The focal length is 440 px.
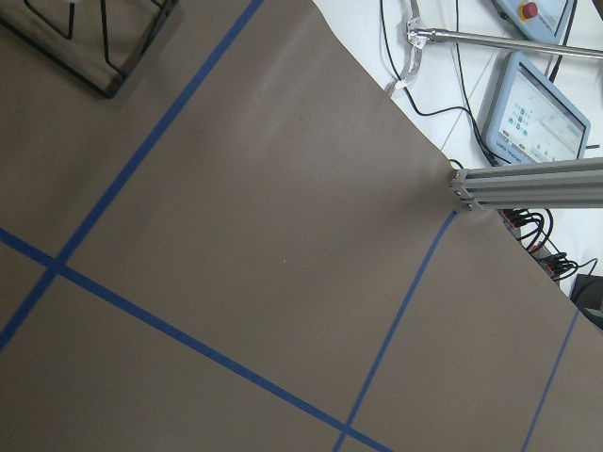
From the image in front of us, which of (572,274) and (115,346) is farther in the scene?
(572,274)

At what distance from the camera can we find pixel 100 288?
0.43 m

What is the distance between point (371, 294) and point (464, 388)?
0.820 ft

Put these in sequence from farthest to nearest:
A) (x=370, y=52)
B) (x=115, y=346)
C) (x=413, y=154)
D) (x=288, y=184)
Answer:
(x=370, y=52) > (x=413, y=154) > (x=288, y=184) > (x=115, y=346)

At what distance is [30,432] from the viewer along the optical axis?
0.40 m

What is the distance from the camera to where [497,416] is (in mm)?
730

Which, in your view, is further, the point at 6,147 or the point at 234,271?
the point at 234,271

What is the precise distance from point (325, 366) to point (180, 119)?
34.6cm

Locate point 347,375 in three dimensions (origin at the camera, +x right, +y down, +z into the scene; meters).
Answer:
(0.060, 0.194, 0.576)

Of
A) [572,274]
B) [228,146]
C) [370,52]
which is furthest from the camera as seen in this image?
[572,274]

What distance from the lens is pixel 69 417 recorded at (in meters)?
0.42

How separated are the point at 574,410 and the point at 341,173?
700mm

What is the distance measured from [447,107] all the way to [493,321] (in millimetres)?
379

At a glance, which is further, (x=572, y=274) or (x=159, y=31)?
(x=572, y=274)

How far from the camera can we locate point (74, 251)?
41.5 cm

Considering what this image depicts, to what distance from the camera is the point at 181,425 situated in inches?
18.50

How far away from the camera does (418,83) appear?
75.0cm

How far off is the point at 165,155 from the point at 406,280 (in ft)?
1.20

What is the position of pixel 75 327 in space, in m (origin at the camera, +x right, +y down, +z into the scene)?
(-0.216, 0.095, 0.418)

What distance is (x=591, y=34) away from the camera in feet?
3.23

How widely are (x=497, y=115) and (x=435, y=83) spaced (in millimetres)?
150

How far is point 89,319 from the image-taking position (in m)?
0.42

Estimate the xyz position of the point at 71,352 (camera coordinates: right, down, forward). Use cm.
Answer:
(-22.0, 11.9, 41.6)
